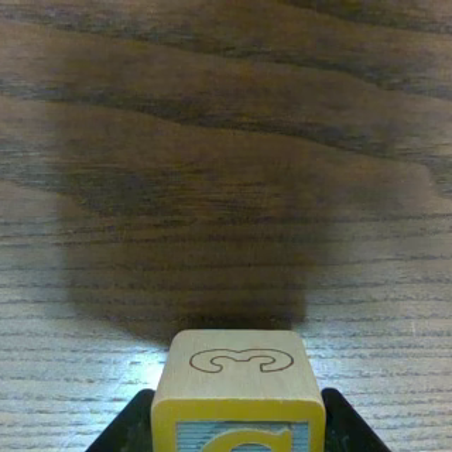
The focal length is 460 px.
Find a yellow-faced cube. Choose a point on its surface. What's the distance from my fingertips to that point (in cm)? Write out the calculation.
Where the fingertips would meet: at (224, 416), depth ≈ 9.5 cm
Yellow-faced cube: at (236, 410), depth ≈ 7.6 cm
Forward = object depth - fingertip depth = 7.6 - 9.5 = -1.9 cm
Right of the fingertips ≈ 0.2 cm
Down from the fingertips ≈ -0.8 cm
Straight-line distance = sqrt(forward^2 + right^2 + down^2) = sqrt((-1.9)^2 + 0.2^2 + (-0.8)^2) = 2.1 cm
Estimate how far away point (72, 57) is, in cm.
9.3
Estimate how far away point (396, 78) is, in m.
0.099
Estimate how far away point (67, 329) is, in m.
0.109
